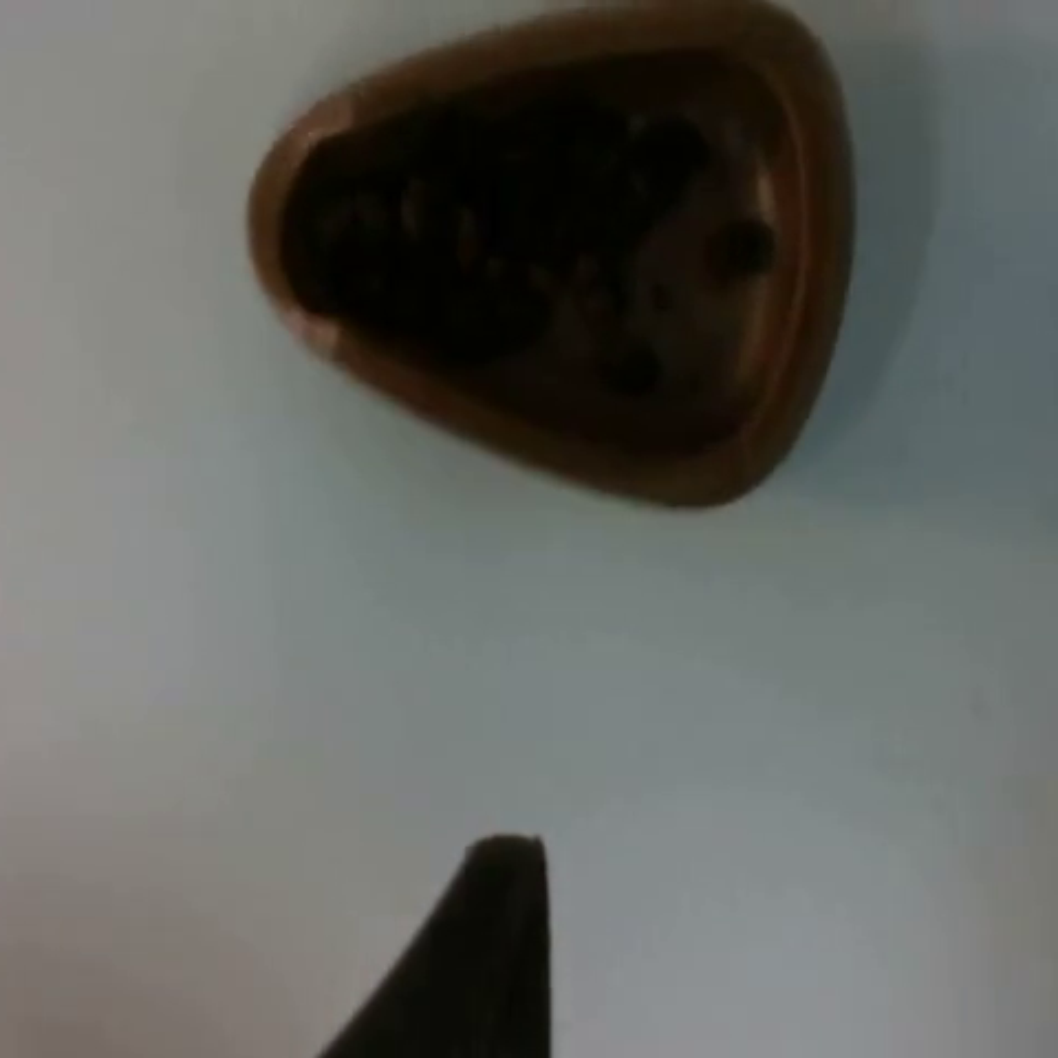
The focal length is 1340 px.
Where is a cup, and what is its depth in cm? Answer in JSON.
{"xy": [565, 245], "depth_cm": 21.9}
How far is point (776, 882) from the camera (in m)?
0.24
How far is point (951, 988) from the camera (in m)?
0.24
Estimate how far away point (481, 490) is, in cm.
23.9
